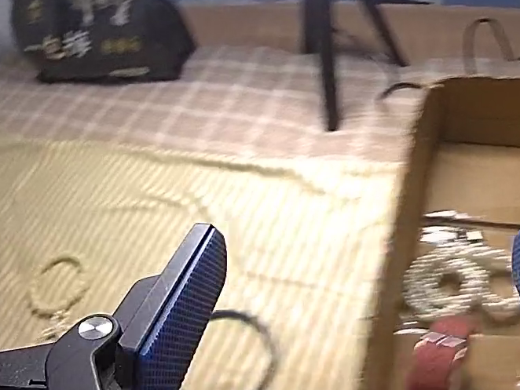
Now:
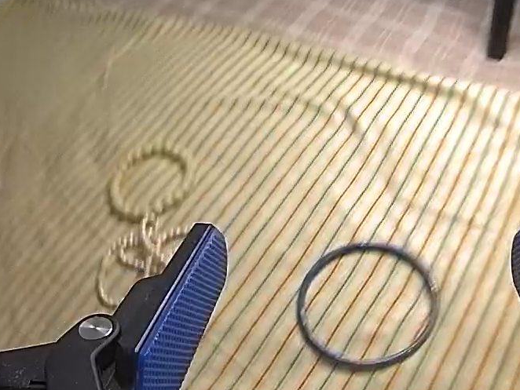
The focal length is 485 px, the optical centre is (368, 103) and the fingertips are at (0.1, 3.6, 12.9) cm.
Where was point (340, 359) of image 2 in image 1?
out of view
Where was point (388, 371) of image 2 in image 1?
out of view
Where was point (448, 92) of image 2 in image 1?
[280, 171]
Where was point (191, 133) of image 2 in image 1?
[84, 240]
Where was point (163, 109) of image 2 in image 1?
[63, 222]
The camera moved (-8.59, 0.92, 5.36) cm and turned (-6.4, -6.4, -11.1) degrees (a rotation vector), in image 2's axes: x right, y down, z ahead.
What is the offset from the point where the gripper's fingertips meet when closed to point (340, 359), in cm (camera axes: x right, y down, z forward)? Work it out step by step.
In image 1: out of view, so can't triangulate
Depth by eye ~ 20.8 cm
Right of the camera ~ -1.4 cm
Down from the camera ~ 12.2 cm
Offset = (right, down, depth) - fingertips = (-1.4, 12.2, 20.8) - (0.1, 3.6, 12.9) = (-1.5, 8.6, 7.9) cm
Between the fingers? no
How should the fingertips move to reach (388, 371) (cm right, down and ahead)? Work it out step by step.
In image 1: out of view, so can't triangulate
Depth by eye ~ 20.4 cm
Right of the camera ~ 0.9 cm
Down from the camera ~ 12.7 cm
Offset = (right, down, depth) - fingertips = (0.9, 12.7, 20.4) - (0.1, 3.6, 12.9) = (0.8, 9.1, 7.5) cm
Between the fingers? no
